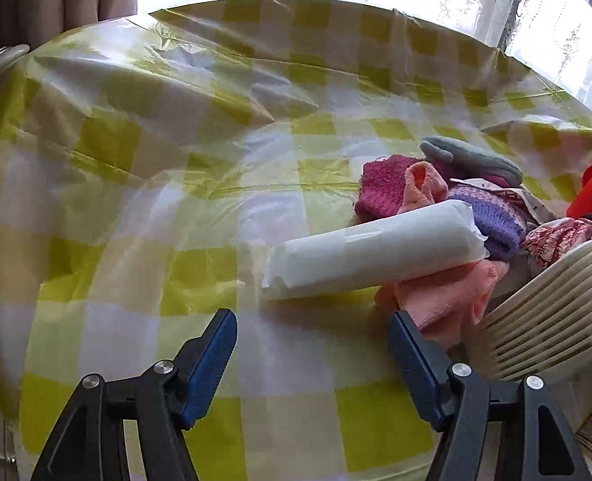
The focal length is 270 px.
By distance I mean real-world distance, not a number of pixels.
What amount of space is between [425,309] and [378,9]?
492mm

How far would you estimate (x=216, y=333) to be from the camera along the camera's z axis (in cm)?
9.7

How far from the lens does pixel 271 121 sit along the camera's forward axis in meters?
0.33

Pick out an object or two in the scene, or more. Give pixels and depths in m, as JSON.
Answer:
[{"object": "glossy yellow-and-white checked plastic cloth", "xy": [147, 181], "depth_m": 0.219}, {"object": "peach terry towel", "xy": [445, 293], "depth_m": 0.132}]

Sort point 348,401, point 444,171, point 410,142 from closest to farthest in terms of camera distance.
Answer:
point 348,401 → point 444,171 → point 410,142

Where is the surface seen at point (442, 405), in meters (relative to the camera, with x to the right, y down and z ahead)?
(0.041, 0.047, 0.060)

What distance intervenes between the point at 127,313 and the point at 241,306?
3.14 inches

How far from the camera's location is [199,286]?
18.6 centimetres

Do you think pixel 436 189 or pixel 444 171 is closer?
pixel 436 189

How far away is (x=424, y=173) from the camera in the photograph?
0.19 metres

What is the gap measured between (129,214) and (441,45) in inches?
22.43

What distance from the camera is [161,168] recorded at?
23.0 centimetres

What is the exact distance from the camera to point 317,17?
33.7 cm

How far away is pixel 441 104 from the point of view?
1.305ft

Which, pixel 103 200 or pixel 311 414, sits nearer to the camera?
pixel 311 414

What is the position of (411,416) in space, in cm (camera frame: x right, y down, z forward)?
(6.9, 10.9, 13.3)

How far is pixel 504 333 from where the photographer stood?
0.12 meters

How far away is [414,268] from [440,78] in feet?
1.50
